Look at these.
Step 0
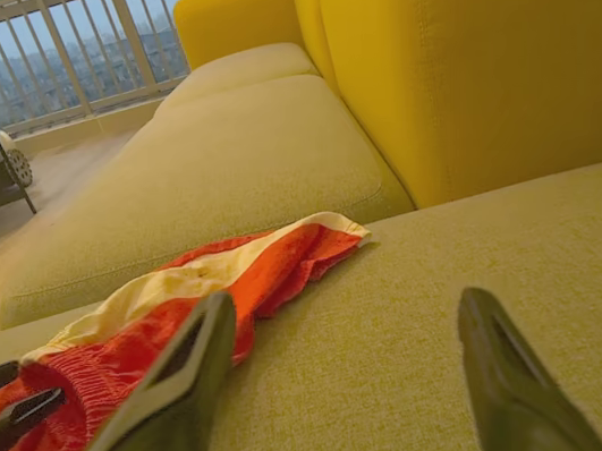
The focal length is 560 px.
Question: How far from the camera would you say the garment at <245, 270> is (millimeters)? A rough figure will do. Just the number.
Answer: 385

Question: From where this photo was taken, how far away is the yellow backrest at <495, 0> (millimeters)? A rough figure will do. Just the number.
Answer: 510

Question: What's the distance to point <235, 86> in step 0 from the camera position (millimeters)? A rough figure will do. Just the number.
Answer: 1606

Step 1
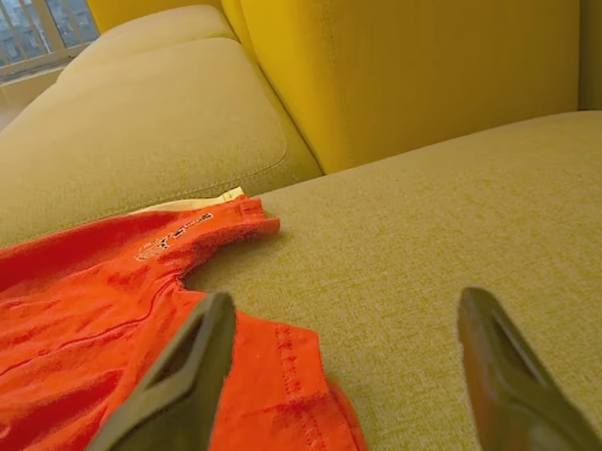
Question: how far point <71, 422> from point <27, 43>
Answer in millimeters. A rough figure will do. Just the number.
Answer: 3323

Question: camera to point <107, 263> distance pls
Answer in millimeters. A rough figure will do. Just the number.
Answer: 393

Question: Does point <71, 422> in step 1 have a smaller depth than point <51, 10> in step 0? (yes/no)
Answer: Yes

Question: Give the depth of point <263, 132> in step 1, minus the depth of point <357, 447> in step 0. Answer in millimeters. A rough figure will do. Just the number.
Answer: 441

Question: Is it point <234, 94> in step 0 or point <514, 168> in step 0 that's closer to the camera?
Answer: point <514, 168> in step 0

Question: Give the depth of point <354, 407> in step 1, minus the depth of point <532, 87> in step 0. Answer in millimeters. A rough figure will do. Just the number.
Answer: -301

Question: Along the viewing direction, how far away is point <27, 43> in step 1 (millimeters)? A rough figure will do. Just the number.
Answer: 3081

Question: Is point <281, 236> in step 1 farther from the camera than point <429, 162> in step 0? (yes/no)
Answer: No

